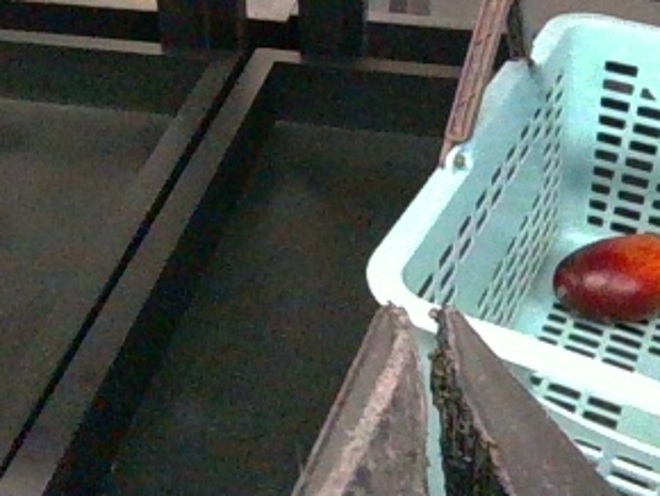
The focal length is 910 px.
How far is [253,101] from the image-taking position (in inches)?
34.04

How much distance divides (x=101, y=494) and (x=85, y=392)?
6.3 centimetres

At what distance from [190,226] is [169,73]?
10.65 inches

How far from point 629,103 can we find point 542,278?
0.499 feet

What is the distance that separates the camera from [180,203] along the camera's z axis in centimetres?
72.7

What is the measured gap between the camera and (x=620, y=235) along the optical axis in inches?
29.46

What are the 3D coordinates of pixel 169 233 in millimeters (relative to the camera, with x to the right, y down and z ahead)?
(-122, -12, 696)

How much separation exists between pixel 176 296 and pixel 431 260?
0.260 metres

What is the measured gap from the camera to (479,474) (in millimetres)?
80

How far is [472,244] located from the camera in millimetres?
558

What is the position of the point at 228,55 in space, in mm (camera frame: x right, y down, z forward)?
(-104, -198, 922)

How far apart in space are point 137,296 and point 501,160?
26.5 cm

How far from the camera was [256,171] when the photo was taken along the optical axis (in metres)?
0.863

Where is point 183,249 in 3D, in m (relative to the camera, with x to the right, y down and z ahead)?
(-0.112, 0.000, 0.701)

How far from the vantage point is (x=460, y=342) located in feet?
0.290

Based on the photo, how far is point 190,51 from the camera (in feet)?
3.033

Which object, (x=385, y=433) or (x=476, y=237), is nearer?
(x=385, y=433)

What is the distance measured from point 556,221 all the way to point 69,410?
1.343 feet

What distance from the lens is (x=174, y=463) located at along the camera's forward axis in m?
0.595
